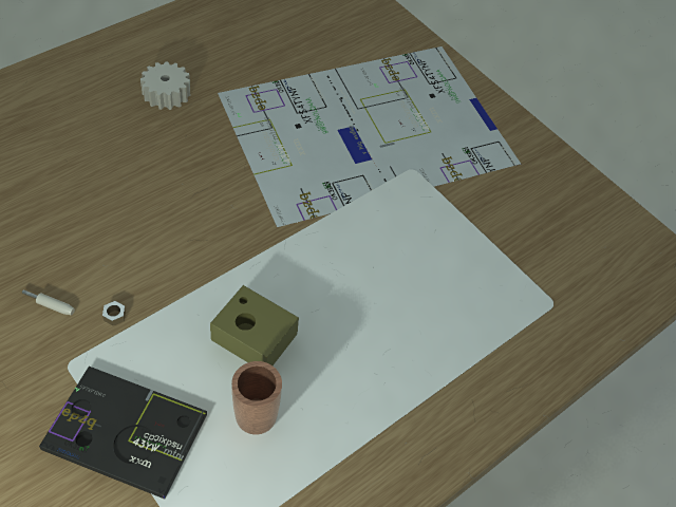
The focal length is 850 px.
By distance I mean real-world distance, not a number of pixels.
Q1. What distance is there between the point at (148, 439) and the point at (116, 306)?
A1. 0.14 m.

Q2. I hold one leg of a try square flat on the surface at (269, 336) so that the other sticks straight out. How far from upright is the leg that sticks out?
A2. 0 deg.

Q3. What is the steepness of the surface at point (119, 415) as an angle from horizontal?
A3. 0 deg.

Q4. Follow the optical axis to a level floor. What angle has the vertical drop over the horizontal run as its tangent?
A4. 54 deg.

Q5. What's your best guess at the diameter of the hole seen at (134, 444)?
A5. 0.04 m.

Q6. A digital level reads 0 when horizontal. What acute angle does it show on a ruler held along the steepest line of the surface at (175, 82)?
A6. 1 deg.

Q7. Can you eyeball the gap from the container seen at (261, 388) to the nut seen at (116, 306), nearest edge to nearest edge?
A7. 0.14 m.

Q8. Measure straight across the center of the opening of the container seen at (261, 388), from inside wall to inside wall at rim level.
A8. 0.03 m.

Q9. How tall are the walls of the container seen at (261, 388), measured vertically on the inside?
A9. 0.06 m.

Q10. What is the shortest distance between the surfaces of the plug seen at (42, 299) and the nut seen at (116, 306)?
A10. 0.03 m.

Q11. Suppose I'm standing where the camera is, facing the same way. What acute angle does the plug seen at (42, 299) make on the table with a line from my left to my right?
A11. 22 deg.

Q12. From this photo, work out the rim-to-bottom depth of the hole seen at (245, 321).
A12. 0.02 m.

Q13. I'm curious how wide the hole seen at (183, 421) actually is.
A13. 0.01 m.

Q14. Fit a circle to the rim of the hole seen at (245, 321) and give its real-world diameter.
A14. 0.02 m.

